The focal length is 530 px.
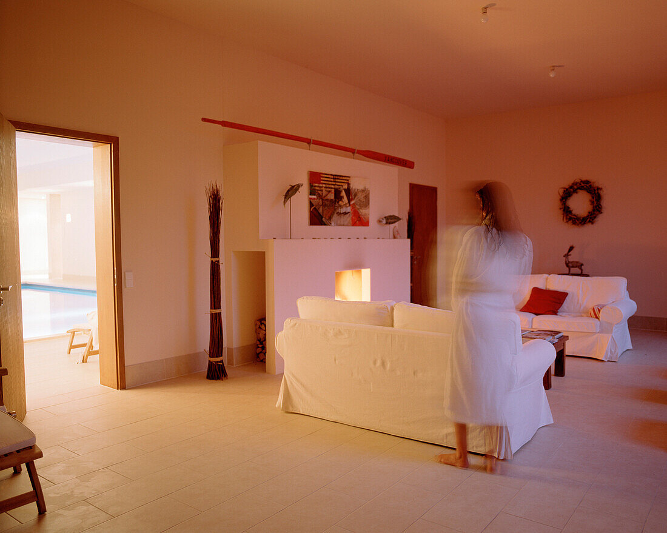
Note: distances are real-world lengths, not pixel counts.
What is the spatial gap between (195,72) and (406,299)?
392 centimetres

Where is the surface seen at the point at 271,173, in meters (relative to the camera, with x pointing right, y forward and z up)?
(-0.65, 5.56, 0.98)

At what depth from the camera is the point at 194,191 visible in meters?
5.38

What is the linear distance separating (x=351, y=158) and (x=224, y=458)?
4.86 meters

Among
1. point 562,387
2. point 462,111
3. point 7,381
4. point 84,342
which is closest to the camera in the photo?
point 7,381

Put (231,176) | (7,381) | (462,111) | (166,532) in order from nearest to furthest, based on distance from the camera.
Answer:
1. (166,532)
2. (7,381)
3. (231,176)
4. (462,111)

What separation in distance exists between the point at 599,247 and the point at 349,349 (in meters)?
6.10

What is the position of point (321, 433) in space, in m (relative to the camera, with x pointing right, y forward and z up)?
(-0.08, 3.65, -1.15)

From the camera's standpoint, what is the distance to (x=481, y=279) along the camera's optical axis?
2.89m

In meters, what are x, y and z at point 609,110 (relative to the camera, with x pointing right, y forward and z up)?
(4.18, 8.02, 2.36)

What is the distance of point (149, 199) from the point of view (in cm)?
498

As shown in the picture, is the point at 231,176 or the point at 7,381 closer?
the point at 7,381

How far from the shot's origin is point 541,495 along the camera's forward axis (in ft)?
9.03

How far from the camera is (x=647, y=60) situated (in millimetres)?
6328

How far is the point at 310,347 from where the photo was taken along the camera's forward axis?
3.89 metres

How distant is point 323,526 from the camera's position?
246 centimetres

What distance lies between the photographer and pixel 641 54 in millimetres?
6113

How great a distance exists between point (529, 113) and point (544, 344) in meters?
6.12

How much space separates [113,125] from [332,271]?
8.87 feet

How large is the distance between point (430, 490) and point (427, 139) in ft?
23.6

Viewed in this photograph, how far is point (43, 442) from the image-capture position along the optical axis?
3.53 metres

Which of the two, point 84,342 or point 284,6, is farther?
point 84,342

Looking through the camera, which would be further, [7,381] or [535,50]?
[535,50]
